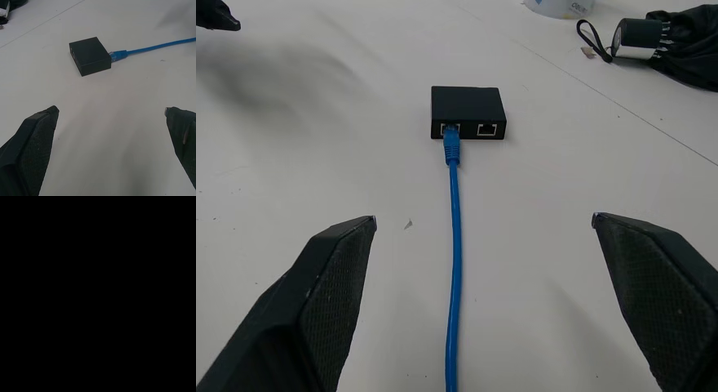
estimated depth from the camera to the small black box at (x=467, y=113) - 9.1 inches.
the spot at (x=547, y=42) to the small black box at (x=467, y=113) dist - 7.3 inches.
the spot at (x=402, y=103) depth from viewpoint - 10.2 inches.
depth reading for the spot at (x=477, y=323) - 5.9 inches.
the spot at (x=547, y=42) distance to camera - 13.8 inches.
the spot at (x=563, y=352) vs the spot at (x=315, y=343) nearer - The spot at (x=315, y=343).
